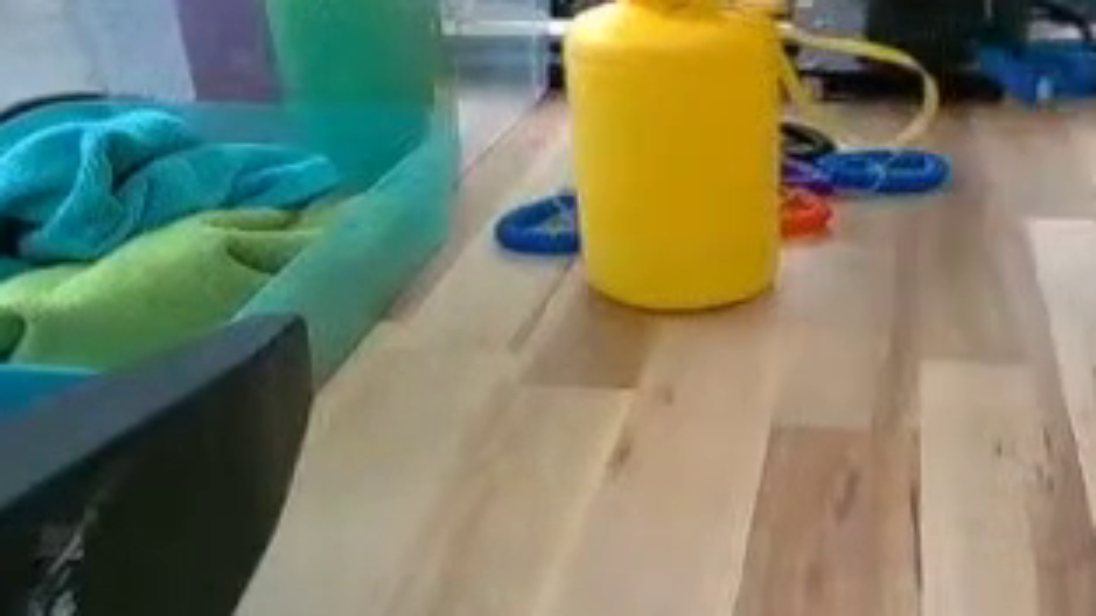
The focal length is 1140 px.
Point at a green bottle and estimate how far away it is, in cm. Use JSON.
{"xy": [351, 1], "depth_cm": 57.2}
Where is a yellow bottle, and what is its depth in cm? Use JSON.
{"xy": [670, 57], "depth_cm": 44.7}
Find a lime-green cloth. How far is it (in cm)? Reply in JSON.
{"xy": [103, 313], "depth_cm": 39.8}
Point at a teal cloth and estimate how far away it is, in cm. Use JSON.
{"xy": [96, 180], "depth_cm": 44.9}
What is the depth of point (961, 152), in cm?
66.4
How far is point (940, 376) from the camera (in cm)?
44.7
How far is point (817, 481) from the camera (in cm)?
38.9
